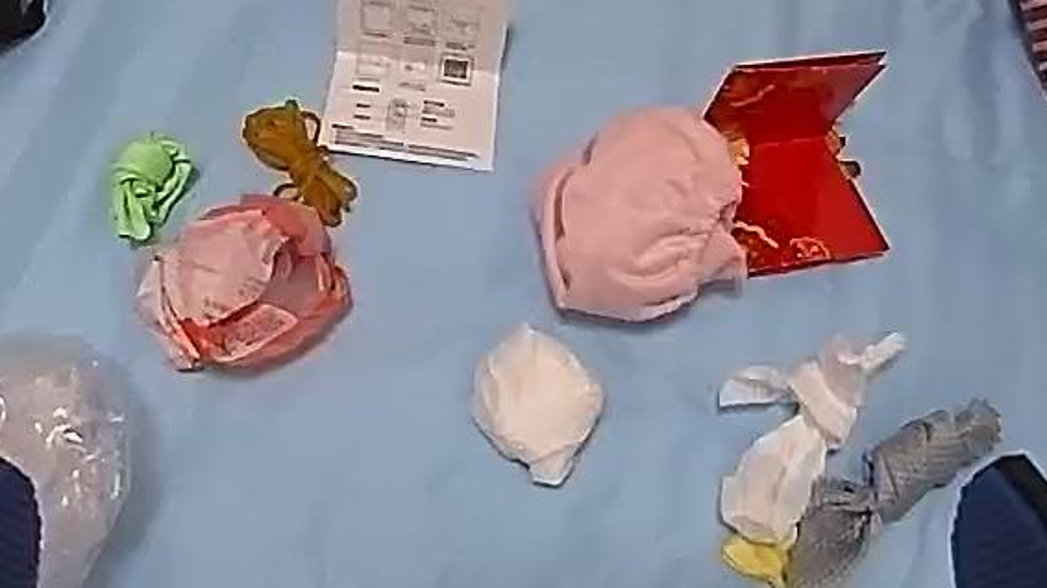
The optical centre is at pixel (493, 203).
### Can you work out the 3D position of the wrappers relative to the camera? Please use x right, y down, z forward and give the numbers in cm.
[14.5, 14.4, 47.7]

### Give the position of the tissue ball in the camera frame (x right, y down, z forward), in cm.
[1.6, 10.0, 45.8]

